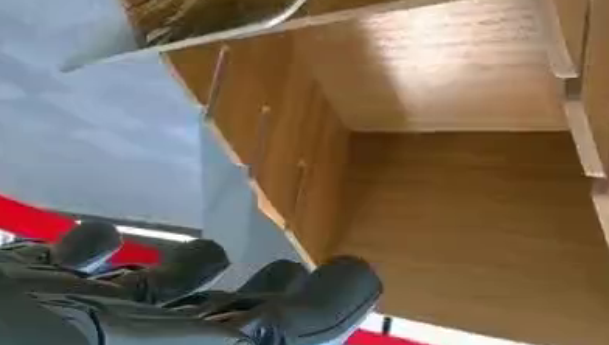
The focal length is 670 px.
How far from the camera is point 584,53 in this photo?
0.13m

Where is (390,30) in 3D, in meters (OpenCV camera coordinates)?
(0.024, -0.042, 0.202)

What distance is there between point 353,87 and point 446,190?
0.04 meters

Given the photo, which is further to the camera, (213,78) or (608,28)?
(213,78)

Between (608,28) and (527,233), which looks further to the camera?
(527,233)

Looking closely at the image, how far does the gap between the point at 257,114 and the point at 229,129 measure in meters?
0.01

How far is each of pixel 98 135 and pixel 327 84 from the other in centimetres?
390.1

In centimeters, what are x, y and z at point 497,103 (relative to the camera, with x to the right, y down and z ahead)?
(5.5, -2.1, 21.0)

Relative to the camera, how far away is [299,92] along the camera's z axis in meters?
0.22

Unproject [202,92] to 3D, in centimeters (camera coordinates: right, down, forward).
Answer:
(-2.9, -2.3, 18.9)

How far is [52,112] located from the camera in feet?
11.97

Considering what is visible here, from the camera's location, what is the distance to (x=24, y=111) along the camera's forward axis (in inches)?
145.89

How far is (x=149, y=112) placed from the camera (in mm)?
3301

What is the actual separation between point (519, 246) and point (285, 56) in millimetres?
88

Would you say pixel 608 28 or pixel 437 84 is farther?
pixel 437 84

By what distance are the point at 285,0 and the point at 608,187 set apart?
90 mm

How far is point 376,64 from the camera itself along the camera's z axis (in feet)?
0.71

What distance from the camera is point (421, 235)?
0.22 metres

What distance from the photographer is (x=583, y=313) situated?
191 mm

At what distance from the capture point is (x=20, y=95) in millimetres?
3412

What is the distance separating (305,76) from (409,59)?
1.40 inches
